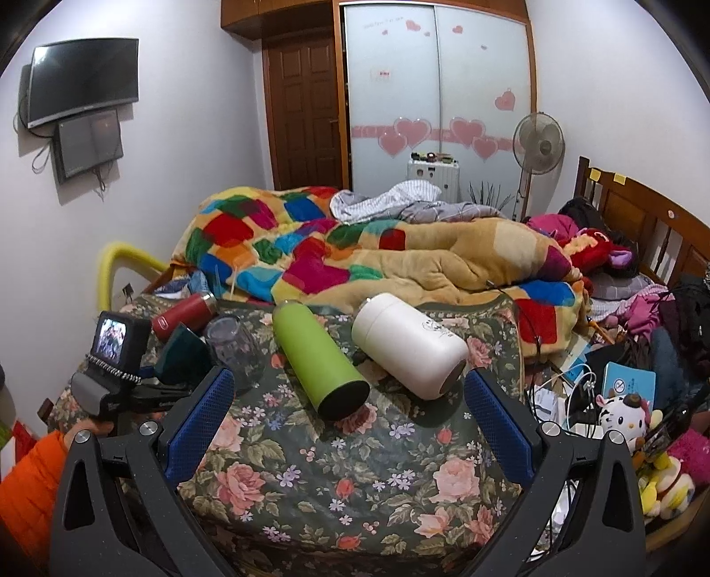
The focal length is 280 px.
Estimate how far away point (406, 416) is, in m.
0.292
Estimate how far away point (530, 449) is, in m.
0.061
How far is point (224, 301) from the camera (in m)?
0.583
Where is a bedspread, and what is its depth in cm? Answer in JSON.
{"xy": [337, 479], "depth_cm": 23.8}
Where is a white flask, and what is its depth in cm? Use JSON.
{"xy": [412, 346], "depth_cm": 28.4}
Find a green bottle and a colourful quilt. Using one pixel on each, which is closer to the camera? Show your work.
Green bottle: at (320, 355), depth ~ 30.4 cm
Colourful quilt: at (355, 248), depth ~ 82.5 cm
Comparison: 30.4 < 82.5
Answer: green bottle
